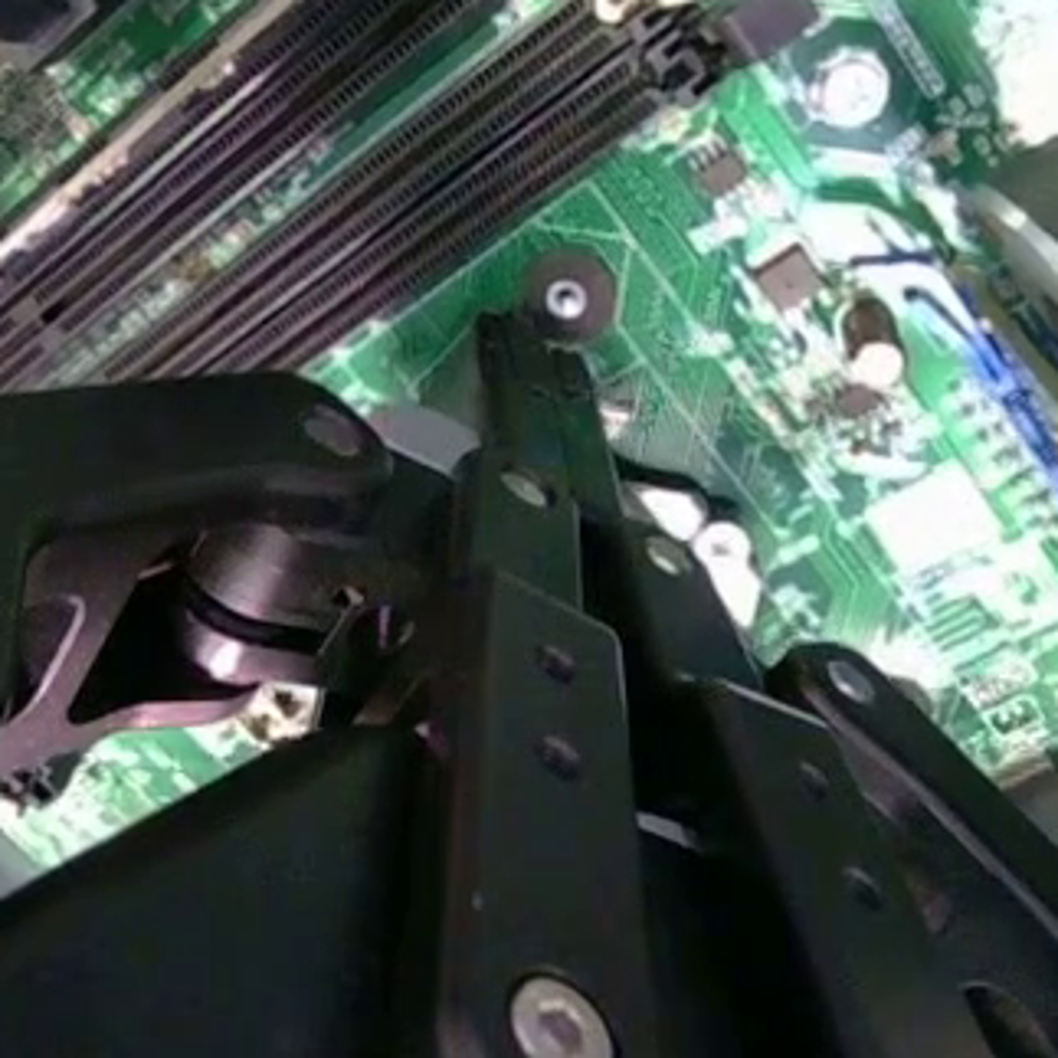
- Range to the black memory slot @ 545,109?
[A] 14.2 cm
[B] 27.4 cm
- A
